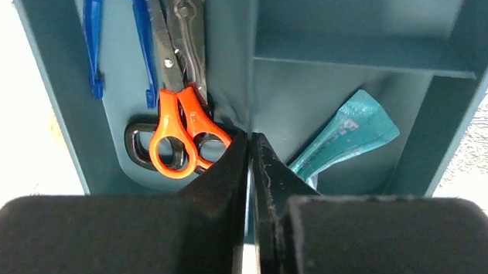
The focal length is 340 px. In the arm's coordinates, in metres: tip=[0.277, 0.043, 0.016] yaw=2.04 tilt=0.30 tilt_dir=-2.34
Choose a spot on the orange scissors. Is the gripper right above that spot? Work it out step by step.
Orange scissors: at (179, 98)
Going straight down, the gripper lands at: (252, 125)
Gap right in the image: about -0.032 m
Gap up in the image: about 0.016 m
Image right, in the arm's axes = (cos(yaw), sin(yaw)) = (cos(2.04), sin(2.04)) = (-0.452, 0.892)
Image up, in the arm's axes = (-sin(yaw), cos(yaw)) = (-0.892, -0.452)
Move = gap right * image right + gap up * image up = -0.032 * (-0.452, 0.892) + 0.016 * (-0.892, -0.452) = (0.000, -0.036) m
New position = tip + move = (0.277, 0.043) + (0.000, -0.036) = (0.277, 0.007) m
Length of the move = sqrt(0.000^2 + (-0.036)^2) = 0.036 m
Lined up (within 0.02 m)? 0.036 >= 0.02, so no
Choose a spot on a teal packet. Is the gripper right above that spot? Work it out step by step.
Teal packet: at (361, 129)
Going straight down, the gripper lands at: (252, 125)
Gap right in the image: about 0.049 m
Gap up in the image: about 0.002 m
Image right, in the arm's axes = (cos(yaw), sin(yaw)) = (cos(2.04), sin(2.04)) = (-0.452, 0.892)
Image up, in the arm's axes = (-sin(yaw), cos(yaw)) = (-0.892, -0.452)
Move = gap right * image right + gap up * image up = 0.049 * (-0.452, 0.892) + 0.002 * (-0.892, -0.452) = (-0.024, 0.043) m
New position = tip + move = (0.277, 0.043) + (-0.024, 0.043) = (0.253, 0.086) m
Length of the move = sqrt((-0.024)^2 + 0.043^2) = 0.049 m
Lined up (within 0.02 m)? 0.049 >= 0.02, so no
